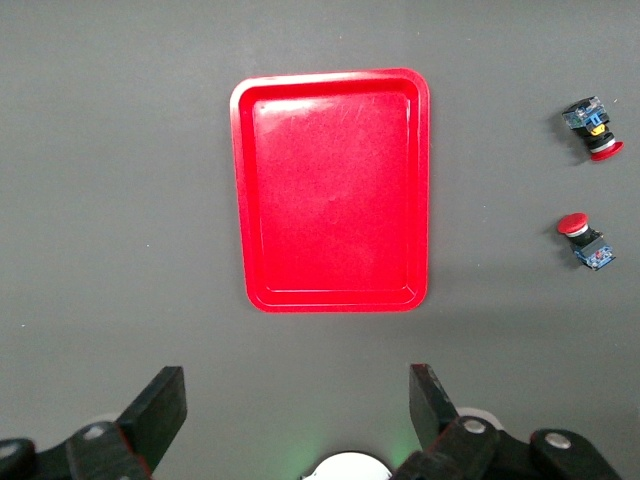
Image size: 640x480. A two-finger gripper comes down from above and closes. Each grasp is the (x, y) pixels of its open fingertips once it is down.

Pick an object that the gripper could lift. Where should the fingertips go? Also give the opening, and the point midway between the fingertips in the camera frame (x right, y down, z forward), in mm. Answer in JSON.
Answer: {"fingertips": [[564, 254], [606, 227]], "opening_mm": 65, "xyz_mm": [368, -4, 539]}

